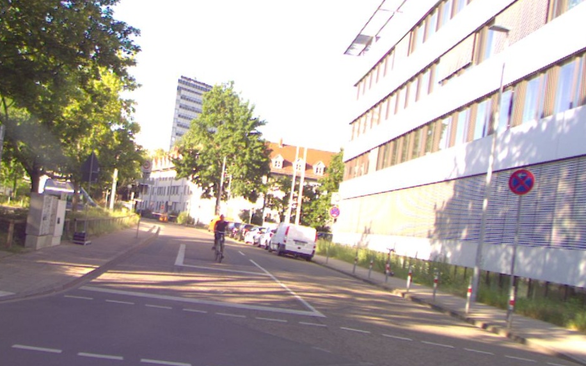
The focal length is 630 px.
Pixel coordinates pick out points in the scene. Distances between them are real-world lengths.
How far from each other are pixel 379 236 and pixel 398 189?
435 cm

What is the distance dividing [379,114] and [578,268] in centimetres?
3308

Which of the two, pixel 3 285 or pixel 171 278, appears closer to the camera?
pixel 3 285

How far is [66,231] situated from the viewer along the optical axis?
860 inches

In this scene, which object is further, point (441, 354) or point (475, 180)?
point (475, 180)

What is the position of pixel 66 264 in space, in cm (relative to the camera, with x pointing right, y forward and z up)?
(-533, 1423, -185)

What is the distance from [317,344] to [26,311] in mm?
4086

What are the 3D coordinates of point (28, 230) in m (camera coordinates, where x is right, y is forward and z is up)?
(-7.07, 15.99, -1.20)

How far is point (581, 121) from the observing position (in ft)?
78.4

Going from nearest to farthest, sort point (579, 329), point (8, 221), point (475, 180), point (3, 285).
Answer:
point (3, 285) < point (8, 221) < point (579, 329) < point (475, 180)

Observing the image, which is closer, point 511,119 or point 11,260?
point 11,260

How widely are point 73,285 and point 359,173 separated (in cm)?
4833

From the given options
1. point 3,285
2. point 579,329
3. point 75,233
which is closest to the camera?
point 3,285

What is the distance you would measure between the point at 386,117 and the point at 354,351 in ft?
144

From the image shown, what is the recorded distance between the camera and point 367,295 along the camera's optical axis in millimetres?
19119

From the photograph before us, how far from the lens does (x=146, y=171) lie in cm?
3101

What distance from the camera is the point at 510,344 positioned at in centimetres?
1340

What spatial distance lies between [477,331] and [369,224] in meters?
37.3

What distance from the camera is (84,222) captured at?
86.0 feet

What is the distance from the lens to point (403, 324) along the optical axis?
13374 millimetres

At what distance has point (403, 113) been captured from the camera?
46.2 m

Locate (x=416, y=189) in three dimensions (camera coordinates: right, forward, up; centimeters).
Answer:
(740, 4145, -42)

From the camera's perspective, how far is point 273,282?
17841 millimetres
